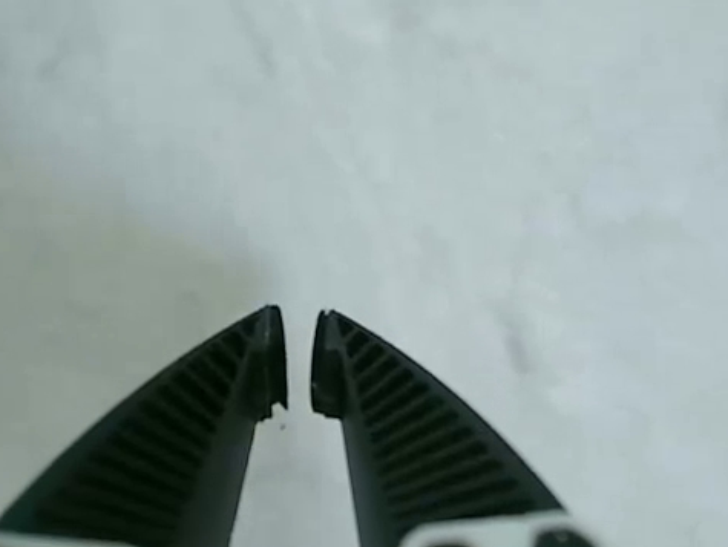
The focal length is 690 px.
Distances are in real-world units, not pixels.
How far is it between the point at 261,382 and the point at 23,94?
0.074m

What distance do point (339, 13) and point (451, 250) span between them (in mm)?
53

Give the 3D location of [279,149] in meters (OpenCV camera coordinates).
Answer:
(-0.017, -0.025, 0.137)

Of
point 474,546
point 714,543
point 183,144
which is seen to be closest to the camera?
point 474,546

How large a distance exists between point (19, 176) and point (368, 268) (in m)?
0.072

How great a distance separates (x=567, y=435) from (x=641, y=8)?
0.294ft

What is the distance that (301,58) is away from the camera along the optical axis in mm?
134

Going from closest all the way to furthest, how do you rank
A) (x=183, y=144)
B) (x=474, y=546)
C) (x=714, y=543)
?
(x=474, y=546)
(x=183, y=144)
(x=714, y=543)

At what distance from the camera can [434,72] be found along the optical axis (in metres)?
0.137

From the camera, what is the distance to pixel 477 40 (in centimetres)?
13.7

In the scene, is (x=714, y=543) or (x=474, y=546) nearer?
(x=474, y=546)

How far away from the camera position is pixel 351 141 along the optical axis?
139 millimetres

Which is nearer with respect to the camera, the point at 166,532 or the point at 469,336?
the point at 166,532

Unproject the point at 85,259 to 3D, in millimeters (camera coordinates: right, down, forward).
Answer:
(-57, -3, 138)

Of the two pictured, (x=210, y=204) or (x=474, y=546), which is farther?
(x=210, y=204)

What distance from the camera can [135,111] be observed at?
0.436 ft

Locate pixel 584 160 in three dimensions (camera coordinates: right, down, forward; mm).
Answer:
(45, -23, 145)

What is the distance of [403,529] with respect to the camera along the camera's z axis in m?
0.084

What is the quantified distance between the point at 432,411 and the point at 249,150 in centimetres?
6.4

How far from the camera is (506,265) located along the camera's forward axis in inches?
5.80

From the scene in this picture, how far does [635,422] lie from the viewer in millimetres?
158

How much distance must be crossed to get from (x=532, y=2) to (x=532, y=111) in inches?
0.82

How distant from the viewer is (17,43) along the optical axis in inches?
5.05
